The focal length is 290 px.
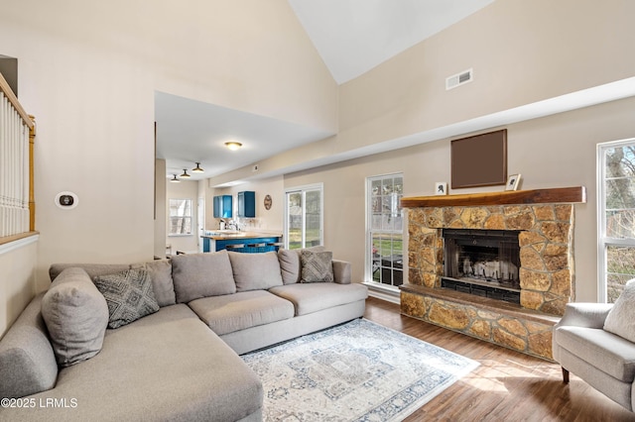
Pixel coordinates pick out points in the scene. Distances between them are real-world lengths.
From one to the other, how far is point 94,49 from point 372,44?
127 inches

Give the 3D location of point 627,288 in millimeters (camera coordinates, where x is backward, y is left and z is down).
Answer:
(-2217, -2338, 587)

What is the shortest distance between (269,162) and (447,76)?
4.17 m

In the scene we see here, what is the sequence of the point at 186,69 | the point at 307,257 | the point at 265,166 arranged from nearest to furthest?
the point at 186,69, the point at 307,257, the point at 265,166

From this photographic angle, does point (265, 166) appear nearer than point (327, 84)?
No

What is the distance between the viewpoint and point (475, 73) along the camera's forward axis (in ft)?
10.3

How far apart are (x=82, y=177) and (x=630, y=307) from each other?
4.71 m

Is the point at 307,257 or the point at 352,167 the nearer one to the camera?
the point at 307,257

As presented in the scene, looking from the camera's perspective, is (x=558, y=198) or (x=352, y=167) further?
(x=352, y=167)

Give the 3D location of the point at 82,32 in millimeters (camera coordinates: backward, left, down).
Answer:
(-2836, 2264, -1728)

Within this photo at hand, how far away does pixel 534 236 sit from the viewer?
301 centimetres

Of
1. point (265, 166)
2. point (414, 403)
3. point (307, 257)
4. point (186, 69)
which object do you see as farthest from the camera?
point (265, 166)

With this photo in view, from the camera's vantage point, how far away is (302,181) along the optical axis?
6.58 metres

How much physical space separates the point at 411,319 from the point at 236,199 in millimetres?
6607

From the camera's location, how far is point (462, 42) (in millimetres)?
3234

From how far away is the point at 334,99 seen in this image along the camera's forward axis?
4.78 metres

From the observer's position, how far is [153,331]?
2.20m

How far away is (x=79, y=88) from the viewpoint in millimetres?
2838

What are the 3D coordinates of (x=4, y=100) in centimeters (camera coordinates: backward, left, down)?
(-182, 194, -69)

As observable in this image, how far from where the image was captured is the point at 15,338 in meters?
1.42

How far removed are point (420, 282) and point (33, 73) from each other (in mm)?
4752

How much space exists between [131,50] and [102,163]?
48.3 inches

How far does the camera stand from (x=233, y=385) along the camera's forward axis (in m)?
1.54
